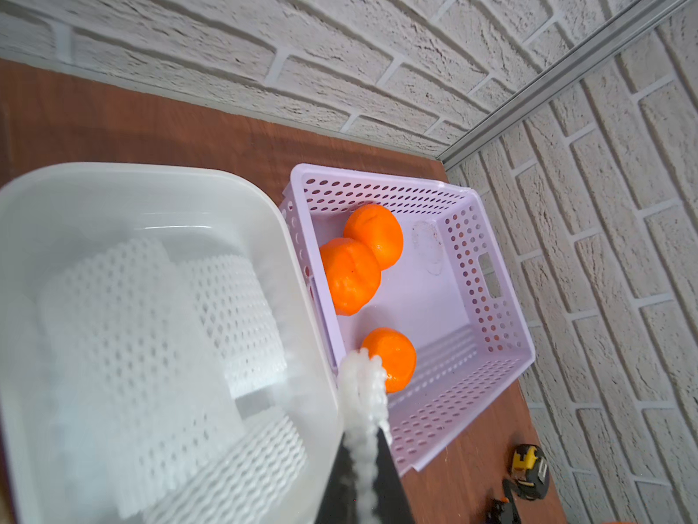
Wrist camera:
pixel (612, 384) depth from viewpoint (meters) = 0.460
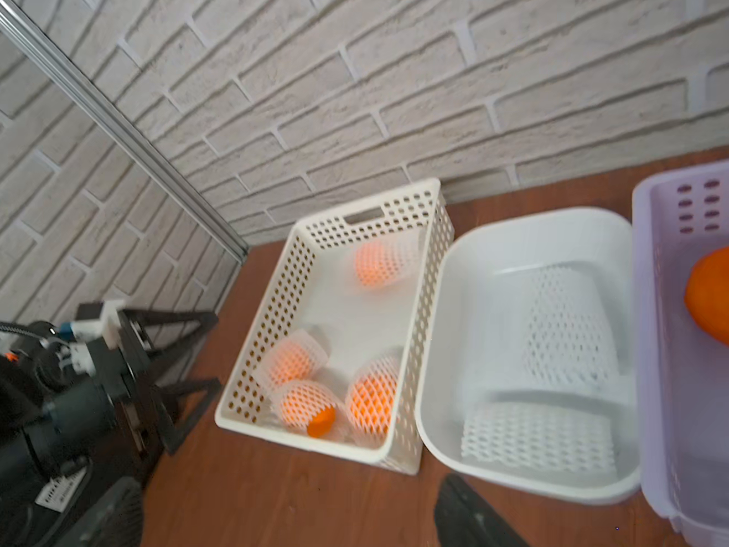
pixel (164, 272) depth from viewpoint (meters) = 0.726
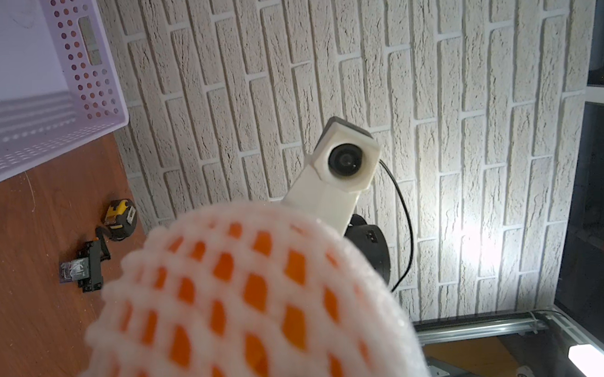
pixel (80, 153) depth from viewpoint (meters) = 0.453
